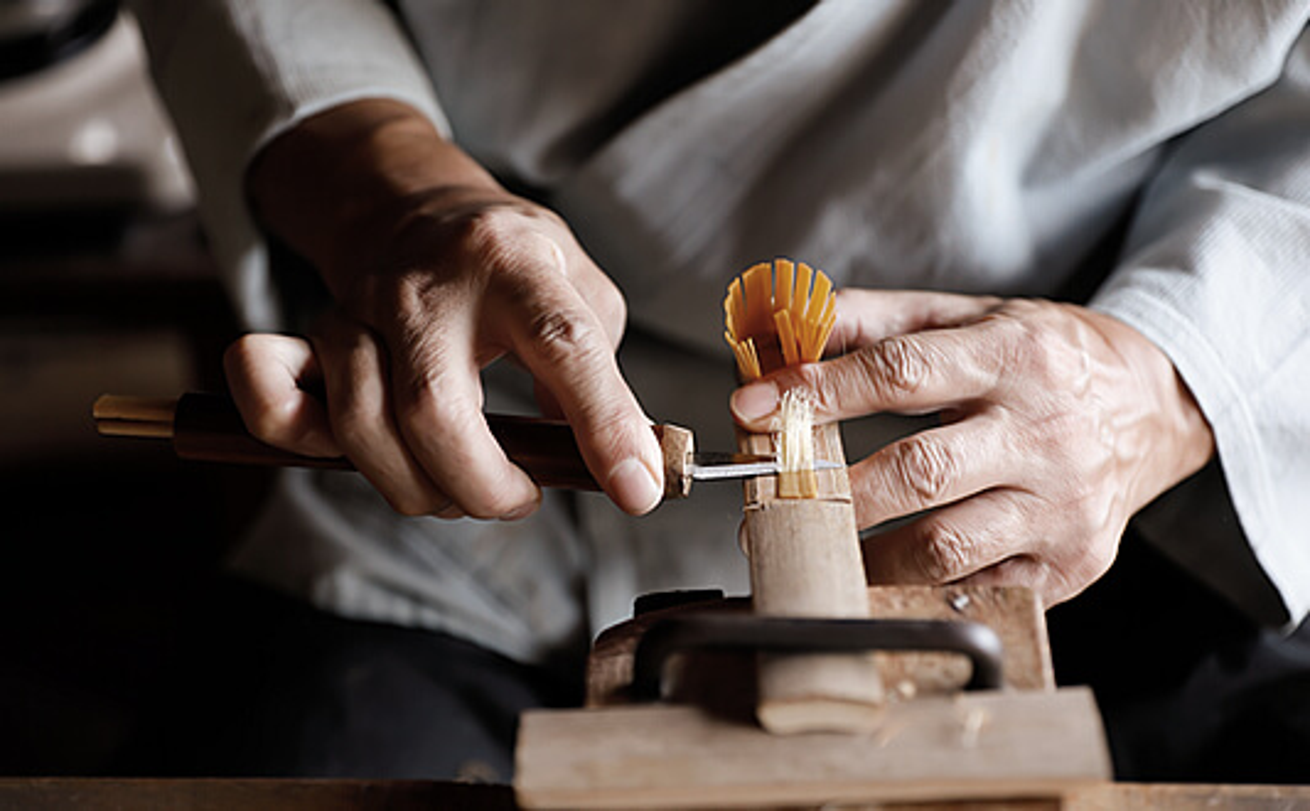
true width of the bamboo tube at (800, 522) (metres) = 0.03
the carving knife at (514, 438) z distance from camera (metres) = 0.53
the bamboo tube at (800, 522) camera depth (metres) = 0.47
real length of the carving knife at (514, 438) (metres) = 0.22
